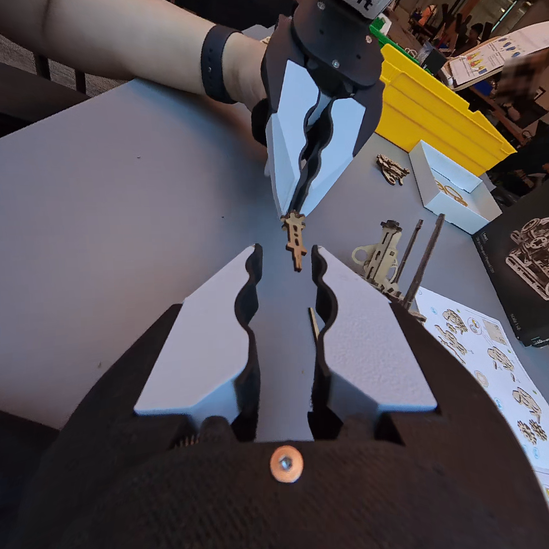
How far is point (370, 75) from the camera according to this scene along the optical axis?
7.62 inches

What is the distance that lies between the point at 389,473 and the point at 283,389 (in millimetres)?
129

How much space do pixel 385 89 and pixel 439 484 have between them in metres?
0.57

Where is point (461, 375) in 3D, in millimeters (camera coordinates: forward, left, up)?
(68, -47, -25)

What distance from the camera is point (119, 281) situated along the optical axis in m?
0.17

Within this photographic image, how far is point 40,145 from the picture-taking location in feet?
0.65

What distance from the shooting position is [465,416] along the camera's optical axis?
5.9cm

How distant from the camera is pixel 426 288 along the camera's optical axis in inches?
11.82

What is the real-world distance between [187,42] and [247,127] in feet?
0.31

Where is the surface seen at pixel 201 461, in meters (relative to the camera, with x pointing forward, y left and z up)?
(0.052, 0.013, -0.034)

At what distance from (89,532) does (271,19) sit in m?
1.78

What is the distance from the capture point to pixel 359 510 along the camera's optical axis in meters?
0.04

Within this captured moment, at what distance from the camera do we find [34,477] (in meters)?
0.10

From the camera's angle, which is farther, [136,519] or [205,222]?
[205,222]

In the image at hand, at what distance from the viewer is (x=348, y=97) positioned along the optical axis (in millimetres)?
193

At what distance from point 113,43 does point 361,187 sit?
1.005ft

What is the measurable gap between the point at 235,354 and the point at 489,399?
63 millimetres

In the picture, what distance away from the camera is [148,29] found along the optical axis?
0.27m

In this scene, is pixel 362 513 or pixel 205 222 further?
pixel 205 222

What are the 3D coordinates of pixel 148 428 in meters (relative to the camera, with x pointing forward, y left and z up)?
(0.062, 0.027, -0.033)
